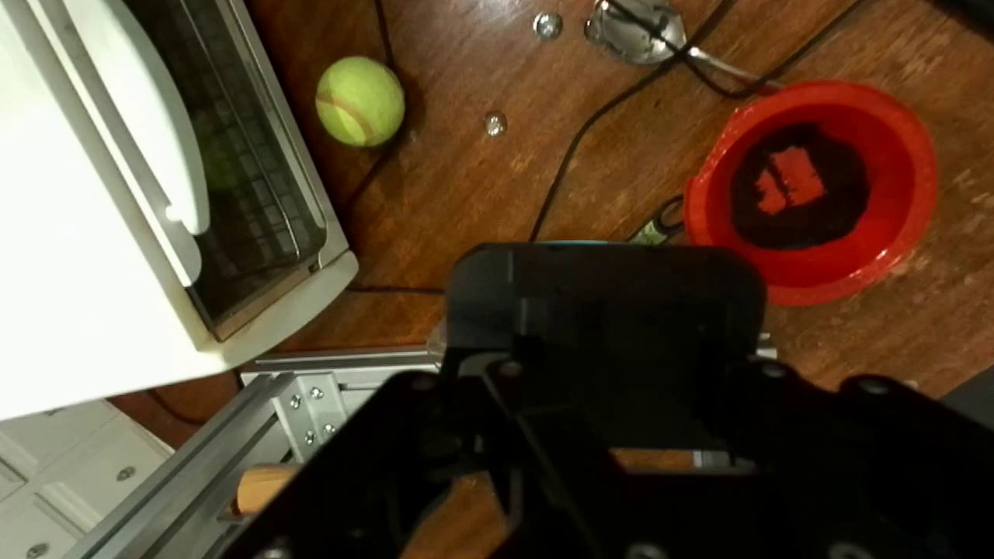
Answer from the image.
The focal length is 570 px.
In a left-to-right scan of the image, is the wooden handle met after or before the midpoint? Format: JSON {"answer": "before"}
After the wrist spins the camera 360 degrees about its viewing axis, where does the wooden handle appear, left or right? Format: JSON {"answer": "left"}
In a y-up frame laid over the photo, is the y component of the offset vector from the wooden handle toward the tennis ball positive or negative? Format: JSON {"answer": "positive"}
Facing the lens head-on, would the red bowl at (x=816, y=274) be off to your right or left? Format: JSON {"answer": "left"}
